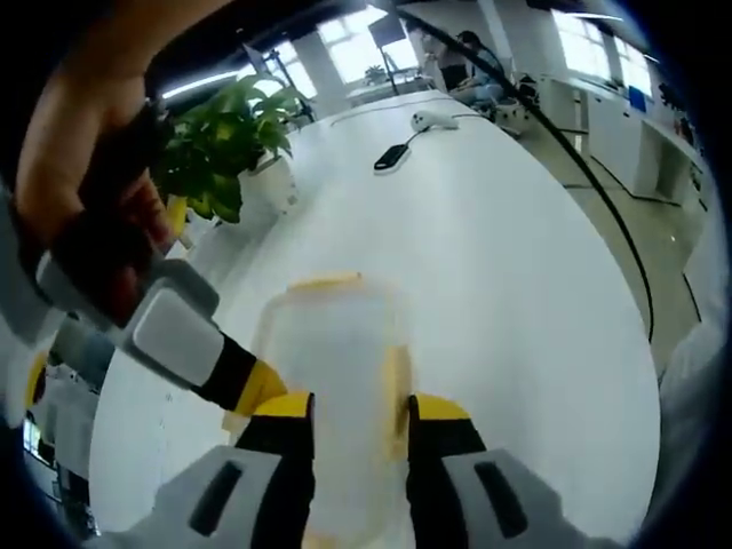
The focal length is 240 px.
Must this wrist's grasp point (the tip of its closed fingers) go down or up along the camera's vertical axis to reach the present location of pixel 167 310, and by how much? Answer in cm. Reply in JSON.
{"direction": "up", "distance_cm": 4.3}

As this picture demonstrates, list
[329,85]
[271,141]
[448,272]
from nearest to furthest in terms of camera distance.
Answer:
[448,272] → [271,141] → [329,85]

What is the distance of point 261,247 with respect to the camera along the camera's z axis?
40.1cm

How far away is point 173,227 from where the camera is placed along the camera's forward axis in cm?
28.1

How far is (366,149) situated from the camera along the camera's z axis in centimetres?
54.5

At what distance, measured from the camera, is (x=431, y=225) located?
0.928 feet

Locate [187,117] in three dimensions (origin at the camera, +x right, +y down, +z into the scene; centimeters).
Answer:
(-28.6, -27.2, 24.2)

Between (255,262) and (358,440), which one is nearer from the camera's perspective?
(358,440)

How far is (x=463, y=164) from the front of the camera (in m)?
0.357

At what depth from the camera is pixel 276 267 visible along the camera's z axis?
1.128 ft

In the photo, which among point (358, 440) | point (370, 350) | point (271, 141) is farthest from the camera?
point (271, 141)

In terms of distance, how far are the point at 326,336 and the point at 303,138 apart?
108.0 cm

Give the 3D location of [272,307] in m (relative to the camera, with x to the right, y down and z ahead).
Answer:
(-0.113, 0.029, 0.291)

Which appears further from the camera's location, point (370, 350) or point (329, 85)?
point (329, 85)

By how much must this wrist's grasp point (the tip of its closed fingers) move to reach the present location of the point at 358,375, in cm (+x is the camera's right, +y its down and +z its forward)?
(0.0, 2.8, 7.3)

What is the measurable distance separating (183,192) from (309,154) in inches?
20.65

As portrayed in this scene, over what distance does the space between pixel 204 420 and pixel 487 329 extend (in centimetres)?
32.5

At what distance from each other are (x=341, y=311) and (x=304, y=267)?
10.2 centimetres

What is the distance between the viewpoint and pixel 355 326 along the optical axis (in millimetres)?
231

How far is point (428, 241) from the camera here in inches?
10.55

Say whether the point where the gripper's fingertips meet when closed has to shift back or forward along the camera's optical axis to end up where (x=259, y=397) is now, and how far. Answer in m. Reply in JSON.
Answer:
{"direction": "back", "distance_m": 0.038}

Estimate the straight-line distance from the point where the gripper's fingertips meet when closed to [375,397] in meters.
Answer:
0.071

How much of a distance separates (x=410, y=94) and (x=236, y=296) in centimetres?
142.2

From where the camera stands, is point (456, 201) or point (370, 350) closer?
point (370, 350)

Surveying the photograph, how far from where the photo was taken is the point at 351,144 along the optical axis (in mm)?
616

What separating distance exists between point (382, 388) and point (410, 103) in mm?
1139

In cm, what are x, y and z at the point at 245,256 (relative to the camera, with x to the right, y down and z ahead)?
(-21.4, -5.0, 40.4)
